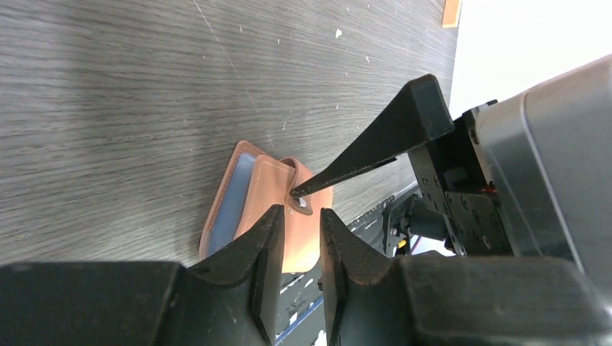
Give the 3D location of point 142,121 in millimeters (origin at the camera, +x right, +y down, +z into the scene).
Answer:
(-76, -25, 144)

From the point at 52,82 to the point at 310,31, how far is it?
0.174 meters

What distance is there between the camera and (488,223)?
0.110 metres

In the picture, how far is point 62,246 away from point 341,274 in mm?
120

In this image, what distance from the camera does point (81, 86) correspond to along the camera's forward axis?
0.399 feet

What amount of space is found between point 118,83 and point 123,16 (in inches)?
1.11

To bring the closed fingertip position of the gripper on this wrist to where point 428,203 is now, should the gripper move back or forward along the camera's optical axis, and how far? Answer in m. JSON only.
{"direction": "forward", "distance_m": 0.037}

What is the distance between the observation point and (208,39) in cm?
16.5

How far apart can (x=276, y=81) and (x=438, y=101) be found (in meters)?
0.132

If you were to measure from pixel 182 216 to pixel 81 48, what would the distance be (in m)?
0.089

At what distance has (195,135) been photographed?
0.551 feet

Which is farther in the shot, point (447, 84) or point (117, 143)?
point (447, 84)

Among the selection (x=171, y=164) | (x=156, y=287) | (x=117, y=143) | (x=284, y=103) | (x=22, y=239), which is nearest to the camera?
(x=156, y=287)

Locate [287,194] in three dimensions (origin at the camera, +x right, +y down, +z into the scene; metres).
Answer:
(-0.011, 0.012, 0.195)

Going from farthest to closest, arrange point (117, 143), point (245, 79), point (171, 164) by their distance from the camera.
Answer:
point (245, 79) → point (171, 164) → point (117, 143)

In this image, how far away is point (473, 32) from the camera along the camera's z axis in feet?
2.153

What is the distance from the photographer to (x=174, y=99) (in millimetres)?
155

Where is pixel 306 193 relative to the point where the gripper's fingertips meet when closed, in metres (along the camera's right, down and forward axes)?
(0.003, -0.007, 0.040)

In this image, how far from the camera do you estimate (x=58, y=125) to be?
0.117 meters

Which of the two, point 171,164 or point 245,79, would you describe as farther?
point 245,79

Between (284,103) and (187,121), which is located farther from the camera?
(284,103)

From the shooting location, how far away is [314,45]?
0.798ft

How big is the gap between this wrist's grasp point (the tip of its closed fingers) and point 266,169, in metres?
0.042

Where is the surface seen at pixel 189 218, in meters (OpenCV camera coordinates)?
(-0.065, 0.024, 0.173)

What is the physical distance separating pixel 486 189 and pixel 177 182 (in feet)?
0.473

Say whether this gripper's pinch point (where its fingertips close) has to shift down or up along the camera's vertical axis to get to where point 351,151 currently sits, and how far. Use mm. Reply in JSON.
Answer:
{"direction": "up", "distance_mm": 29}

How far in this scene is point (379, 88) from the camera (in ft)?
1.176
